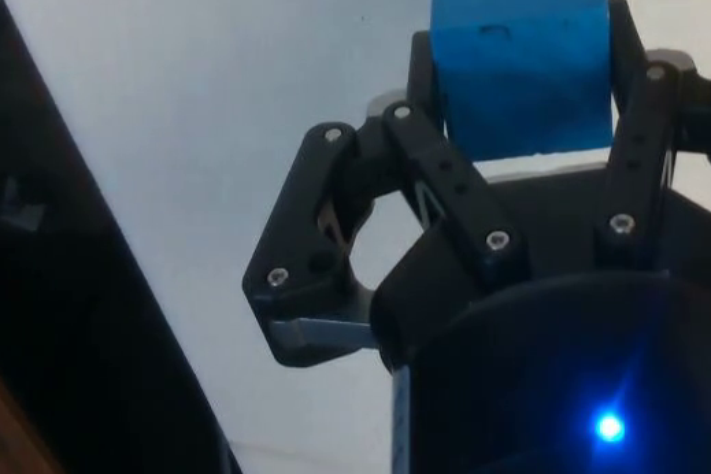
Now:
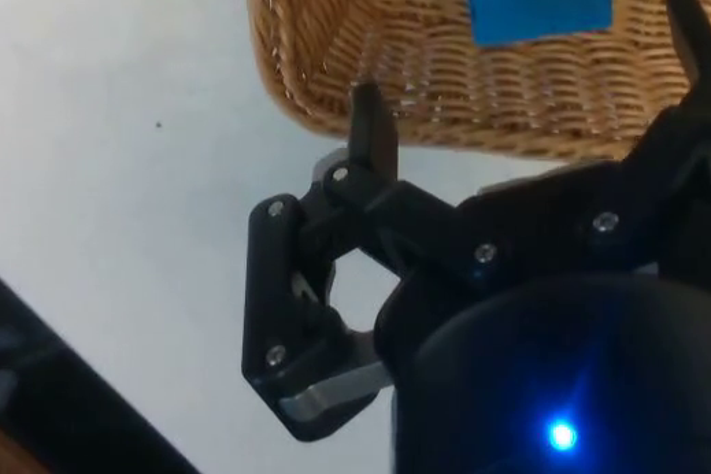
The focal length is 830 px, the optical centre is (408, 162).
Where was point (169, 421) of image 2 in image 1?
[164, 262]
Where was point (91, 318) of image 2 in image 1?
[119, 102]
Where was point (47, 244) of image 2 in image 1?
out of view
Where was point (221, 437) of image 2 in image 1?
[220, 293]
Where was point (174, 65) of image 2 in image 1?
out of view
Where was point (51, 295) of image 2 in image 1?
[79, 59]
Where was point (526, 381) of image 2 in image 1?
on the gripper
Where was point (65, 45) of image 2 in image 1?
out of view
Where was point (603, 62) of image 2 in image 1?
out of view
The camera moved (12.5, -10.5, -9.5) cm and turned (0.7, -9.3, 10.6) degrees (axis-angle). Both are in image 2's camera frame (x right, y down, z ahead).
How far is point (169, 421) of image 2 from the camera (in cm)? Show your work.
Match in image 1: (164, 262)
Lens distortion: small
With the camera's turn undone = (164, 262) rotated by (-0.7, 9.3, -10.6) degrees = (326, 299)
Disparity in x = 326 - 169 = 157 px
Pixels from centre = 326 - 408 = -82 px
Depth = (focal length · move right - pixels from centre · move ahead) / disparity = (830 · 12.5 - (-82) · (-9.5)) / 157 = (10375 - 779) / 157 = 9596 / 157 = 61.1 cm
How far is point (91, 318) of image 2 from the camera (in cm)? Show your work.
Match in image 1: (119, 102)
Lens distortion: small
With the camera's turn undone = (119, 102) rotated by (-0.7, 9.3, -10.6) degrees = (258, 154)
Disparity in x = 258 - 91 = 167 px
Pixels from centre = 258 - 408 = -150 px
Depth = (focal length · move right - pixels from centre · move ahead) / disparity = (830 · 12.5 - (-150) · (-9.5)) / 167 = (10375 - 1425) / 167 = 8950 / 167 = 53.6 cm
